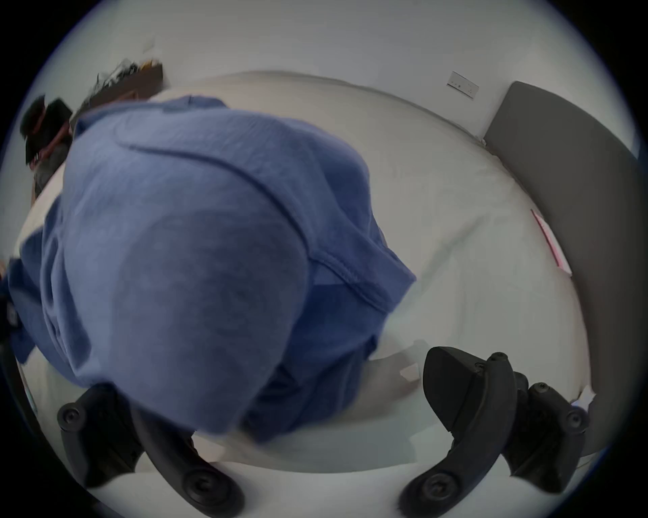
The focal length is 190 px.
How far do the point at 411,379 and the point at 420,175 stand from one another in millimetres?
227

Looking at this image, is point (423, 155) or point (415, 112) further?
point (415, 112)

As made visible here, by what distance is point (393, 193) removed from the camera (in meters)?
0.177

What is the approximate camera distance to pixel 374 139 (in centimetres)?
24.6

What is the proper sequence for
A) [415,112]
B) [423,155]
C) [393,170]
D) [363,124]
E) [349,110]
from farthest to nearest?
[415,112], [349,110], [363,124], [423,155], [393,170]

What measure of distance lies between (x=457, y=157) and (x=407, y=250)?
0.362m

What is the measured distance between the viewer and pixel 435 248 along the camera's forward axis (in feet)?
0.485

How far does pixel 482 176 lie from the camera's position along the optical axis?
0.303 metres

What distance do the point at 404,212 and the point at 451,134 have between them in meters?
0.594

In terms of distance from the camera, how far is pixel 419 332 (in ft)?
0.354

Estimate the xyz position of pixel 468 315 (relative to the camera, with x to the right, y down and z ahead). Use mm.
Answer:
(114, 44, 119)

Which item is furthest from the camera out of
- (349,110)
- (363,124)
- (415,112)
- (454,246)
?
(415,112)

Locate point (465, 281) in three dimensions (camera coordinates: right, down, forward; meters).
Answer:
(0.122, 0.019, 0.136)

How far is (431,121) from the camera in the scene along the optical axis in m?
0.487

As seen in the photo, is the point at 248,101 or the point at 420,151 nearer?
the point at 420,151

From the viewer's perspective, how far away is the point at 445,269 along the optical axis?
0.138m

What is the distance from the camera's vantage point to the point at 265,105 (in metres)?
0.275

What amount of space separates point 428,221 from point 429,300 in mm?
83

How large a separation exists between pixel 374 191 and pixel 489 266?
0.147 metres

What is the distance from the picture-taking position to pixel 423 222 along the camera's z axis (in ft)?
0.532

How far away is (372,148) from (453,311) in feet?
0.717

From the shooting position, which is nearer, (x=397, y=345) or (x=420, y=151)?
(x=397, y=345)

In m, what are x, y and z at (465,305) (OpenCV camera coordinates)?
(0.113, 0.037, 0.123)
